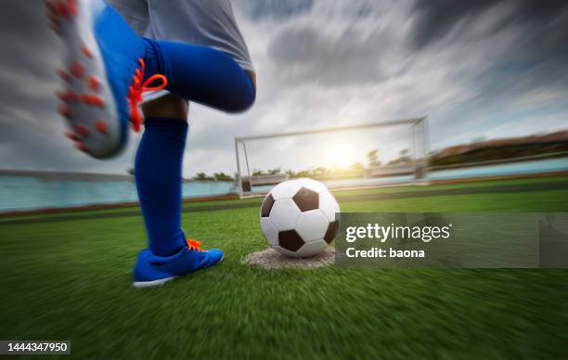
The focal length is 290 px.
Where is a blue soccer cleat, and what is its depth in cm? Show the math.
Position in the image: (173, 264)
Opposite edges: (134, 275), (222, 251)
Size in pixels = sqrt((222 - 134)^2 + (275 - 251)^2) = 91 px
Actual size: about 23.0 cm
Depth = focal length * actual size / size in pixels = 290 * 23.0 / 91 = 73.3 cm
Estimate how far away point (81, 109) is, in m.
0.451
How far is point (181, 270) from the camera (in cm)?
75.7
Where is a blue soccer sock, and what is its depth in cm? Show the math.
Position in the image: (161, 183)
Opposite edges: (161, 118), (162, 255)
Size in pixels = sqrt((162 - 161)^2 + (255 - 118)^2) = 137 px
Actual size: about 34.4 cm
Depth = focal length * actual size / size in pixels = 290 * 34.4 / 137 = 72.8 cm
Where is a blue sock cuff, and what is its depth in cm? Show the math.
Position in the image: (168, 127)
Opposite edges: (144, 121), (187, 132)
Size in pixels = sqrt((187 - 144)^2 + (132 - 121)^2) = 44 px
Actual size: about 11.3 cm
Depth = focal length * actual size / size in pixels = 290 * 11.3 / 44 = 74.5 cm
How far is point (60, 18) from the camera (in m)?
0.438
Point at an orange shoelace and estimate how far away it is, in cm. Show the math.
Position in the image: (139, 92)
Opposite edges: (132, 125), (145, 64)
Size in pixels = sqrt((145 - 132)^2 + (125 - 64)^2) = 62 px
Actual size: about 11.1 cm
Depth = focal length * actual size / size in pixels = 290 * 11.1 / 62 = 51.9 cm
